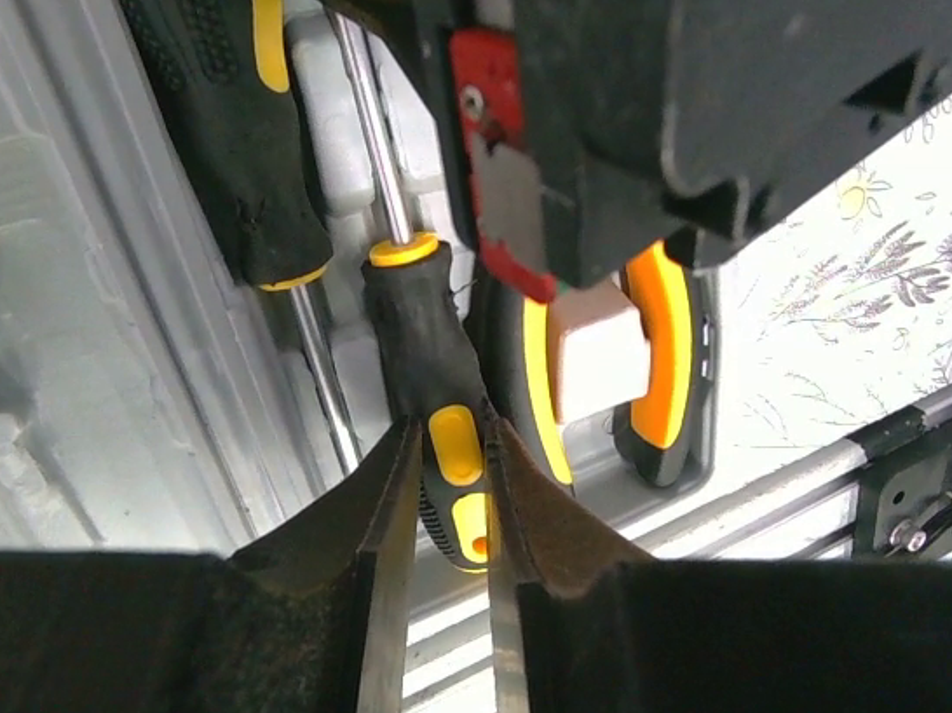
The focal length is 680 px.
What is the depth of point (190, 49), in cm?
10.1
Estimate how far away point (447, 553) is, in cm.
15.3
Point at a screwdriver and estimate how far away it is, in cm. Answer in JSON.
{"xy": [429, 359], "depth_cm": 13.9}
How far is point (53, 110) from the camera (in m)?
0.110
